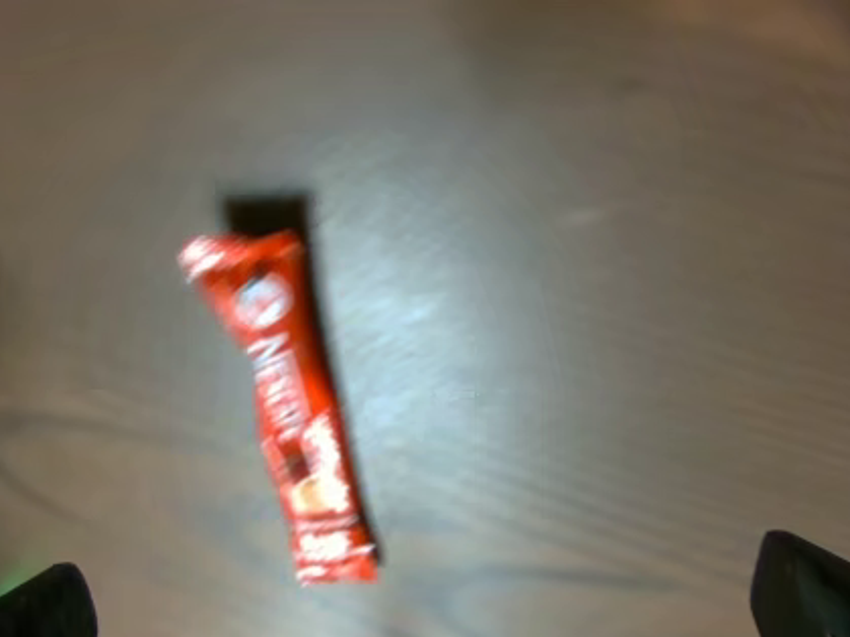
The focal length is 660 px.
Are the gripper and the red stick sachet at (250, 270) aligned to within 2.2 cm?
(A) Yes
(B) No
(B) No
